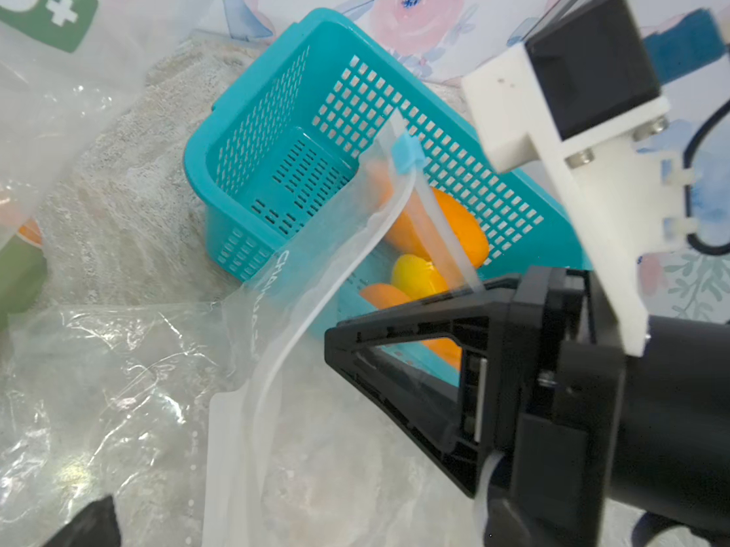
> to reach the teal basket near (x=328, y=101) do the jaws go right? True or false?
true
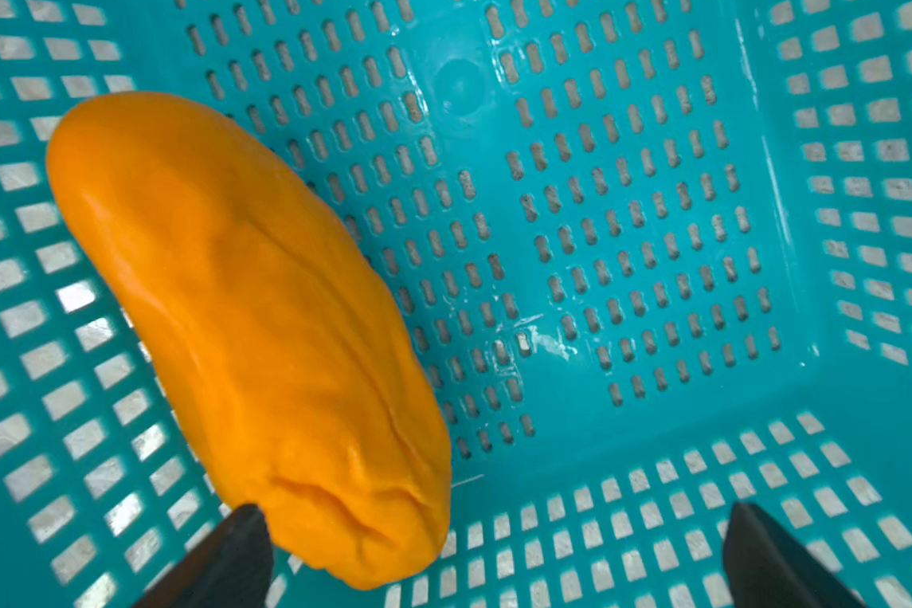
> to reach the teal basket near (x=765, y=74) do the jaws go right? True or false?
true
